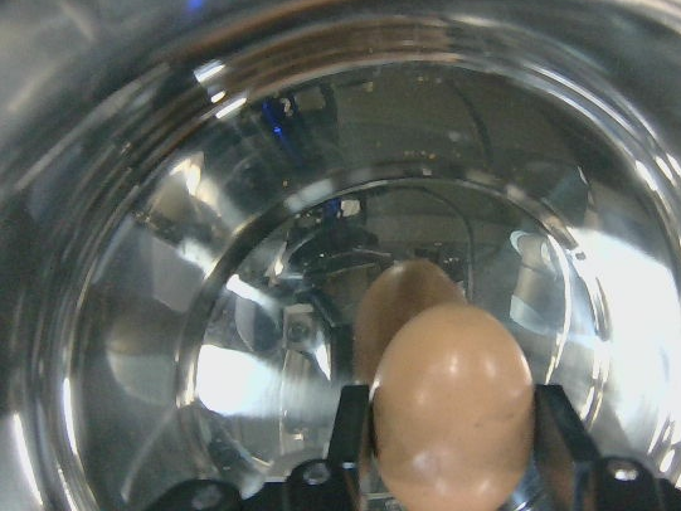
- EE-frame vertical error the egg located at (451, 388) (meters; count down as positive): -0.02
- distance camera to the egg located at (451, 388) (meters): 0.13
